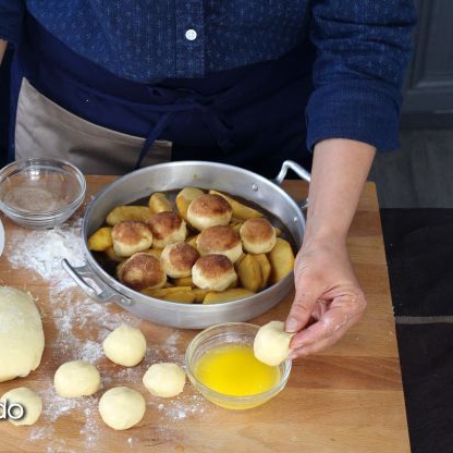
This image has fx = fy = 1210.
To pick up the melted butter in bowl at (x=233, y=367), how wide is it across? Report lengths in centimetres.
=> 11.0 centimetres.
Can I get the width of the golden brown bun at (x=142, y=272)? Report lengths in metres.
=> 0.055 metres.
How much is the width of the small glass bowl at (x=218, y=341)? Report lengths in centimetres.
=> 10.6 centimetres.
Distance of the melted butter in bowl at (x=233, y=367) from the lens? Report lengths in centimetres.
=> 133.2 centimetres.
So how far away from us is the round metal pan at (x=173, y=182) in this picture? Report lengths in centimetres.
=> 152.0 centimetres.
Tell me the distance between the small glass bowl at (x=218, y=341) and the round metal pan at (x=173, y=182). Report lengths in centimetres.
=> 25.5 centimetres.
